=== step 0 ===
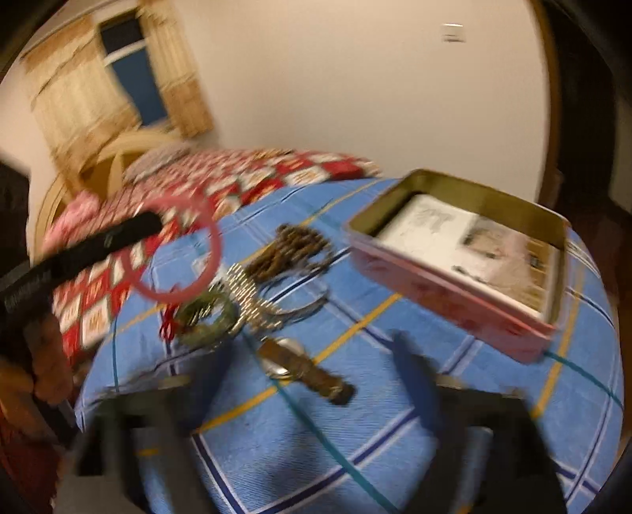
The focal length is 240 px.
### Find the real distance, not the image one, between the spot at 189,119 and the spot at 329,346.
222.6cm

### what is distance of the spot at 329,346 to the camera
17.6cm

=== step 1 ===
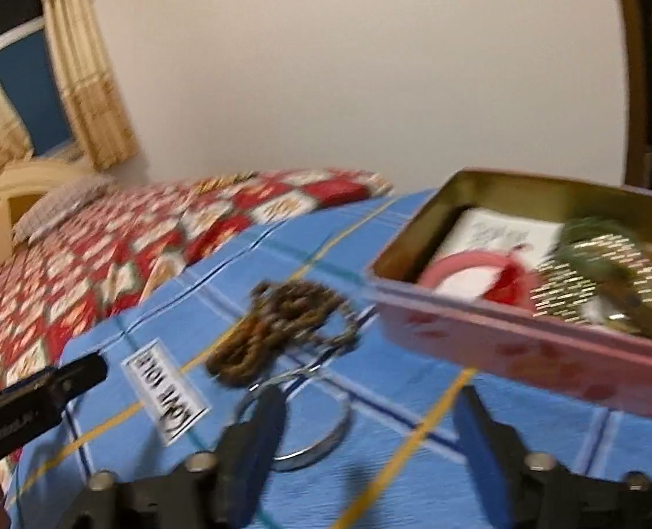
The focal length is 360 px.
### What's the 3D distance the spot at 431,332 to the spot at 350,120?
141.1cm

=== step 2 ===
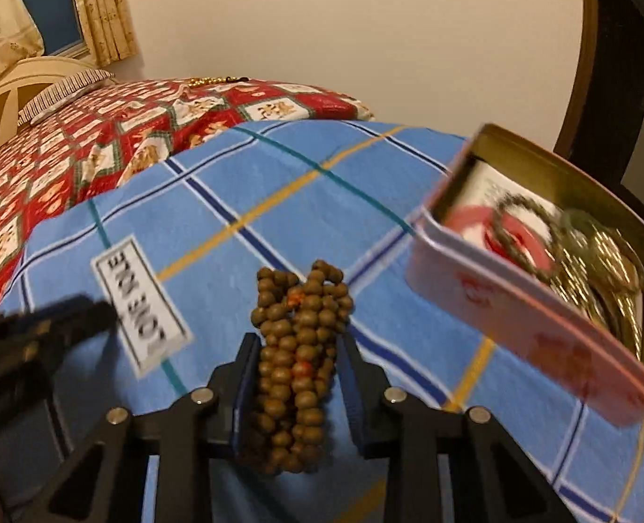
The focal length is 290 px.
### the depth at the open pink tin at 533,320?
10.0cm

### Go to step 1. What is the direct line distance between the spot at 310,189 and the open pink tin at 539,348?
42.5cm

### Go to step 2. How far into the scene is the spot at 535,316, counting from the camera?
9.8cm

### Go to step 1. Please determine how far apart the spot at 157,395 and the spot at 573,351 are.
24.3cm

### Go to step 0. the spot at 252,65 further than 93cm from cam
yep

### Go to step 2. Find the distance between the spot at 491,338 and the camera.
12.6cm

